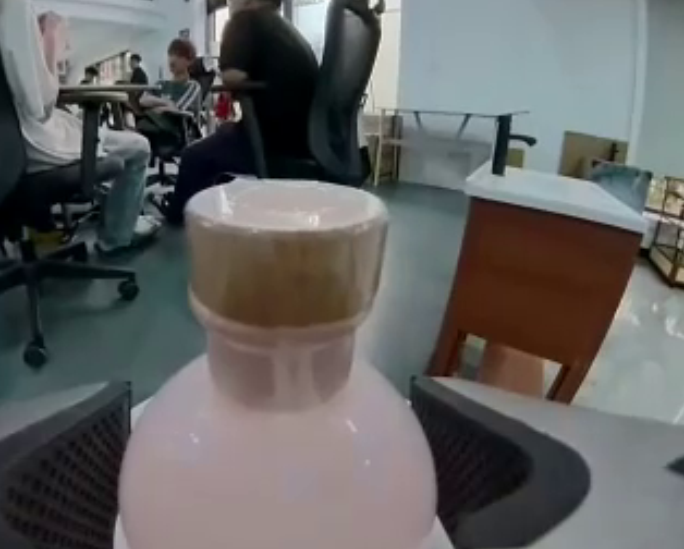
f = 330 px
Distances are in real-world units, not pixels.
Prompt: What distance separates the point at (504,129) from the point at (473,179)?
Response: 0.29 meters

Prompt: Which is farther from the spot the photo was taken from, the point at (473,179) or the point at (144,123)?
Response: The point at (144,123)

Prompt: Of the point at (560,38) and the point at (504,129), which sits deeper in the scene?
Response: The point at (560,38)

